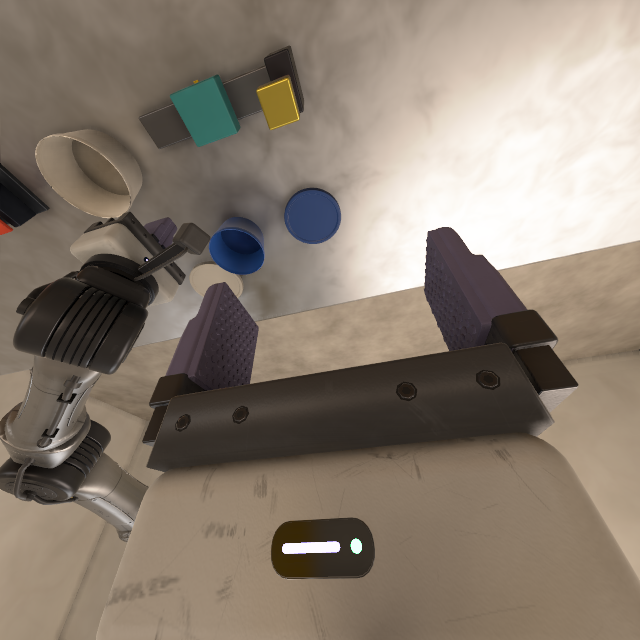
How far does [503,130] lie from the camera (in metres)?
0.34

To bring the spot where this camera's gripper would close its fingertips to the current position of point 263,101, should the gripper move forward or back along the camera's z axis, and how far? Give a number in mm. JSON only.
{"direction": "forward", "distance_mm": 75}

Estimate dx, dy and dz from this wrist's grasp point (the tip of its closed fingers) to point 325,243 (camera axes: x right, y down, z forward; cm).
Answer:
(0.6, -12.4, 33.8)

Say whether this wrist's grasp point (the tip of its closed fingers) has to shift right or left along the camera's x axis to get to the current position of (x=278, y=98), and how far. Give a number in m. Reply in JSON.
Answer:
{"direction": "left", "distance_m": 0.038}

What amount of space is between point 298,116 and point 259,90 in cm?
3.4

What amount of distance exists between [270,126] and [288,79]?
0.03 metres

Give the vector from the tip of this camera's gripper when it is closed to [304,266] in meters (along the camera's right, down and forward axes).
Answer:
(-0.035, -0.089, 0.376)

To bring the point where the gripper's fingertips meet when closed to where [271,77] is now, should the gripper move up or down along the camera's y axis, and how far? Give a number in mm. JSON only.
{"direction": "up", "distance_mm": 229}

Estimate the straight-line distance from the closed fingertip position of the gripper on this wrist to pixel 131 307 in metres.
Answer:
0.22

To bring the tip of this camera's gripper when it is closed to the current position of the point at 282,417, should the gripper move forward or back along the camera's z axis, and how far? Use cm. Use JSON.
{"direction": "back", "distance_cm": 6.6}

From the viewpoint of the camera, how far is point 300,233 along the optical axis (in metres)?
0.44

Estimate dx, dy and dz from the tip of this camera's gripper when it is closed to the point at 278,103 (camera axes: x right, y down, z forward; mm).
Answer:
(-38, -158, 76)

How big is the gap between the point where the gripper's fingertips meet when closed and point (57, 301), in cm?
22.9

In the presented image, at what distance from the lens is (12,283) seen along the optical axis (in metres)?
0.52

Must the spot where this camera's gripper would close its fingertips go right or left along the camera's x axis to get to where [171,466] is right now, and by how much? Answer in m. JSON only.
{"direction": "left", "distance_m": 0.043}

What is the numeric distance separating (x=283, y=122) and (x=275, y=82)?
0.03m

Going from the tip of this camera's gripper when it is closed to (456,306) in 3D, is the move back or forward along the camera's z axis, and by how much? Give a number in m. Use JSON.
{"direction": "back", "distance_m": 0.041}

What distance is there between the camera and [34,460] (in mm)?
336

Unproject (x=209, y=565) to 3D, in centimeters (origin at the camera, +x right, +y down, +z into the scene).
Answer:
(-2.1, 4.7, 4.9)

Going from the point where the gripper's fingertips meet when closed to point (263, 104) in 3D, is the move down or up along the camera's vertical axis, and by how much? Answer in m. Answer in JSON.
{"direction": "up", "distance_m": 0.158}
